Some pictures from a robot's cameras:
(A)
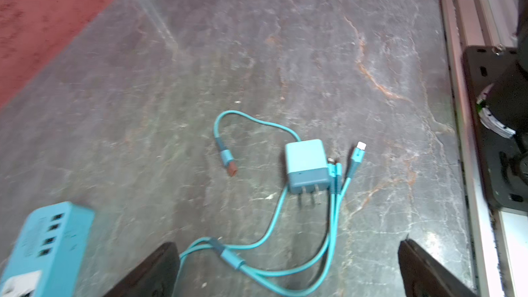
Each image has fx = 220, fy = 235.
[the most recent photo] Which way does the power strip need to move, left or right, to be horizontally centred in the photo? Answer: Right.
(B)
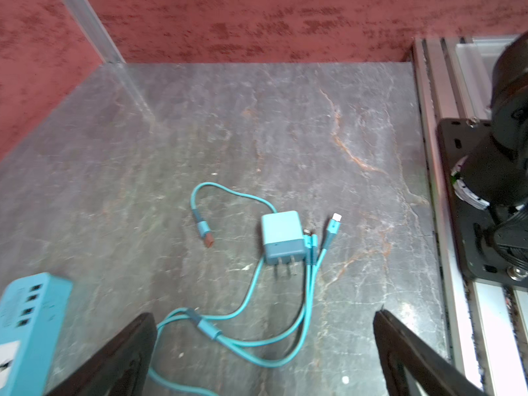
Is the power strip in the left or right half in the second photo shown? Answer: Left.
